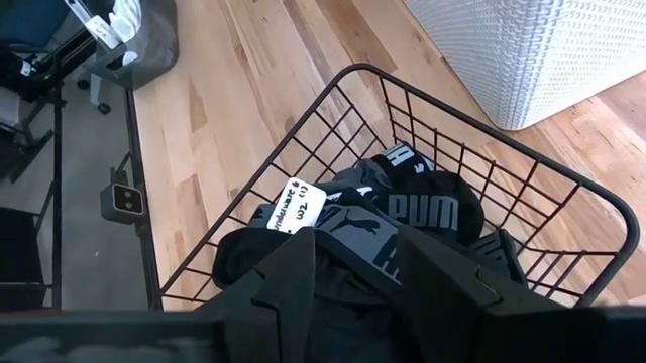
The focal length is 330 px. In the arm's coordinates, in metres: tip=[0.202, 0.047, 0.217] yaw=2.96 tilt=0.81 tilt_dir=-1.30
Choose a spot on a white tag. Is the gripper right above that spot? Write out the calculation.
White tag: pixel (301, 201)
Spot straight below the gripper: (445, 279)
Gap right in the picture ≈ -0.094 m
Gap up in the picture ≈ 0.059 m
Picture right, in the arm's axes = (cos(yaw), sin(yaw)) = (cos(2.96), sin(2.96)) = (-0.984, 0.181)
Picture up, in the arm's axes = (-sin(yaw), cos(yaw)) = (-0.181, -0.984)
Move = gap right * picture right + gap up * picture up = -0.094 * (-0.984, 0.181) + 0.059 * (-0.181, -0.984) = (0.082, -0.075) m
Goal = tip + move = (0.202, 0.047) + (0.082, -0.075) = (0.284, -0.028) m
Length of the move = sqrt(0.082^2 + (-0.075)^2) = 0.111 m
Lined up (within 0.02 m)? 0.111 >= 0.02, so no
